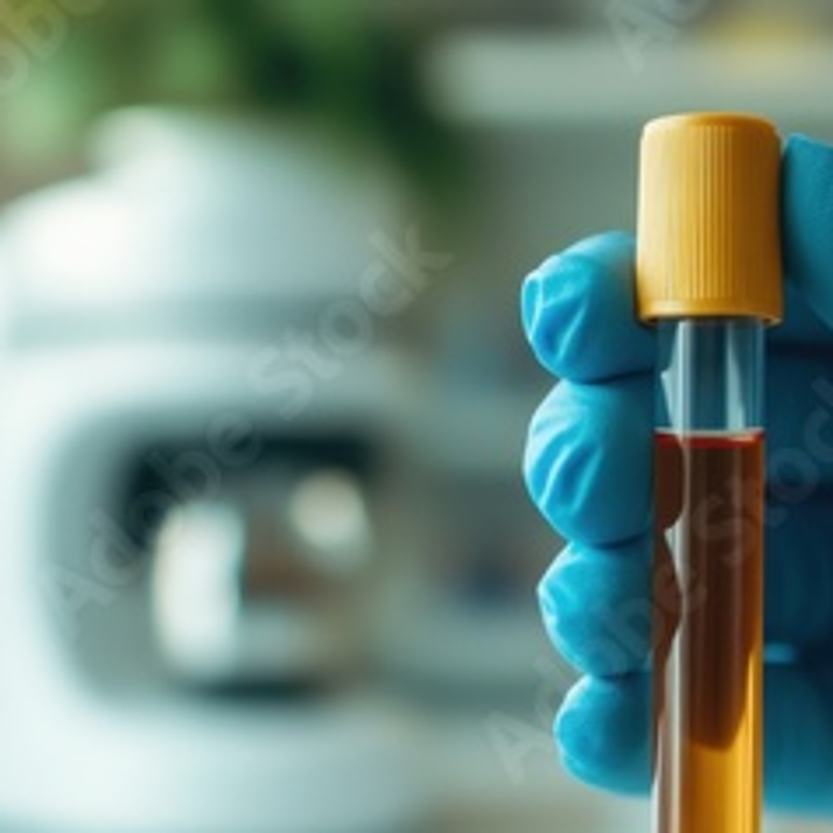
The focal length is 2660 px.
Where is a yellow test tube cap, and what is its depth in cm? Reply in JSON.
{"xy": [708, 218], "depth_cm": 35.5}
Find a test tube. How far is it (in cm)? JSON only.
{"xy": [705, 512], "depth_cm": 36.8}
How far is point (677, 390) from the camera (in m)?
0.37
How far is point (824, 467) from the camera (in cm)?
42.8
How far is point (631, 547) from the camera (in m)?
0.41
